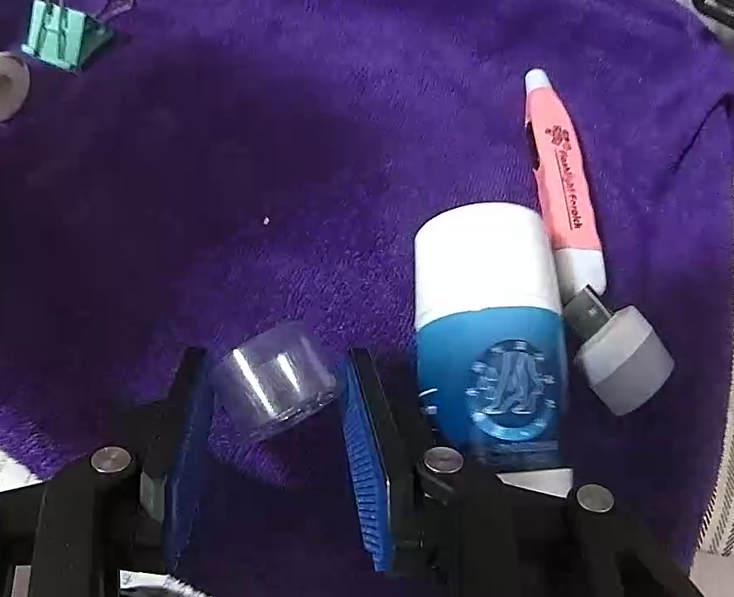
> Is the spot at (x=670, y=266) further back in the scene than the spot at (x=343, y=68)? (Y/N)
N
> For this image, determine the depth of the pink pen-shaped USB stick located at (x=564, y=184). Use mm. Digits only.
147
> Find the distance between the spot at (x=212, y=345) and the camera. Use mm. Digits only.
136
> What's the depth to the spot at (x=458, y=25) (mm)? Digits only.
175
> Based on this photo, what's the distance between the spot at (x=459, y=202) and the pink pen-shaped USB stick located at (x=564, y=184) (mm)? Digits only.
34
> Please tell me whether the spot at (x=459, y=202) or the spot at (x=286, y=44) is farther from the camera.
spot at (x=286, y=44)
